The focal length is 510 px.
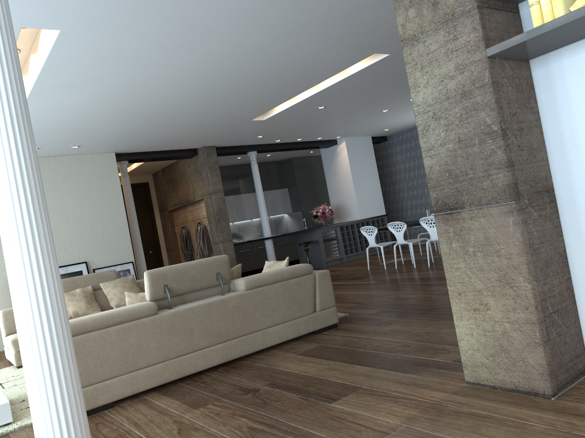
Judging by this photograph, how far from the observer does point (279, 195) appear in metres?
14.4

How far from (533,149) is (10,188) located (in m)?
2.46

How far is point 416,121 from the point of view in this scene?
2937 mm

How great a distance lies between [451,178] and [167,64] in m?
3.62

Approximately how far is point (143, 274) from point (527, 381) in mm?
8089

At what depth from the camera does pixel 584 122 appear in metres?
2.59

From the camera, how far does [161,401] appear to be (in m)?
3.70

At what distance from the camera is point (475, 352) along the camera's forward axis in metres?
2.84

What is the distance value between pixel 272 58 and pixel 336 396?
3940 millimetres

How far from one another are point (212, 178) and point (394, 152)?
5632mm

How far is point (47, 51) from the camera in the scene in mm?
4520

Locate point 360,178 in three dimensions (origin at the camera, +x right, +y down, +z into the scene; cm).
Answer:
(169, -102, 1264)

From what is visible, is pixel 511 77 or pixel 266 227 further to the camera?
pixel 266 227

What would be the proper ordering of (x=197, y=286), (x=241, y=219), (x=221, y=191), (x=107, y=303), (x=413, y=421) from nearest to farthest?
(x=413, y=421), (x=197, y=286), (x=107, y=303), (x=221, y=191), (x=241, y=219)

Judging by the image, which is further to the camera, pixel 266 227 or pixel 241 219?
pixel 241 219

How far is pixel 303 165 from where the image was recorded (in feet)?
47.7

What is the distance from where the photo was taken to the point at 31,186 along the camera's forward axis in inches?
73.5

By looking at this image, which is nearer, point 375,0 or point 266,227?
point 375,0

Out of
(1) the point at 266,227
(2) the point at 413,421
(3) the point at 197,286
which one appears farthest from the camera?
(1) the point at 266,227

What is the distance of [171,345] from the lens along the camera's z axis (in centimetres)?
406

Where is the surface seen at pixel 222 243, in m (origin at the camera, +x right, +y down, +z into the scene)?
(-1.41, 0.49, 10.20)

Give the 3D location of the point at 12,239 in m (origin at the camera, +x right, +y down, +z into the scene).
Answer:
(-1.01, 0.08, 1.82)

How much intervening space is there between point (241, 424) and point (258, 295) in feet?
5.57
